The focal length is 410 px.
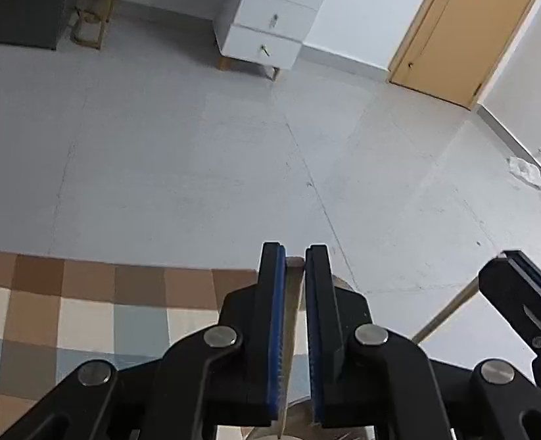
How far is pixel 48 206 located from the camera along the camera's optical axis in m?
0.876

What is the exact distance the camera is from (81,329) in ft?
1.275

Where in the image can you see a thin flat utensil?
(288,342)

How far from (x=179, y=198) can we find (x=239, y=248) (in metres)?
0.212

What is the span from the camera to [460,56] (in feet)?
7.810

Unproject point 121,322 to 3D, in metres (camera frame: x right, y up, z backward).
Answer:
(-0.161, -0.116, -0.415)

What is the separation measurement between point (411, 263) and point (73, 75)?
1.314 m

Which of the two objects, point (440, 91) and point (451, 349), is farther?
point (440, 91)

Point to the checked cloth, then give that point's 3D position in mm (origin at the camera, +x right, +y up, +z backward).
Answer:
[31, 342], at (-244, -134, -352)

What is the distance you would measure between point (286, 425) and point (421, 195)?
145.2 cm

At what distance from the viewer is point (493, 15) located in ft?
7.107

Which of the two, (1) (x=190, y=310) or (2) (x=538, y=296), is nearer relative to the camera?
(2) (x=538, y=296)

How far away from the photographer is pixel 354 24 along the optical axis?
2066mm

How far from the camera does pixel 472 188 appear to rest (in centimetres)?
177.6

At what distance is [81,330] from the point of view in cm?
38.7

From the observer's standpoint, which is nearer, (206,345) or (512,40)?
(206,345)

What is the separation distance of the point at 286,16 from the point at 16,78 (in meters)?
1.074

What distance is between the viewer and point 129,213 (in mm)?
971

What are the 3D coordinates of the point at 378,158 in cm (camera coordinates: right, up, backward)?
(44.6, 24.7, -162.6)
